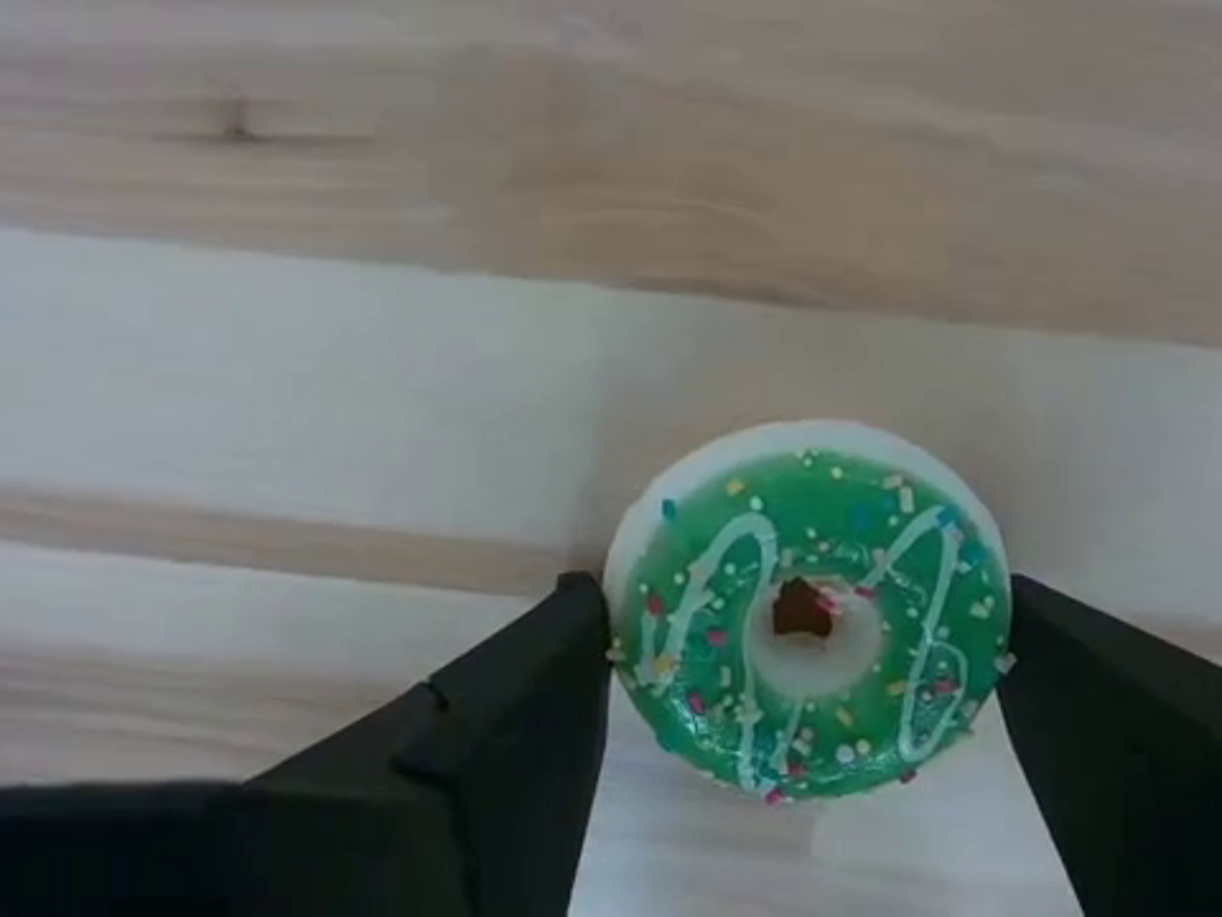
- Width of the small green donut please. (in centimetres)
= 4.4
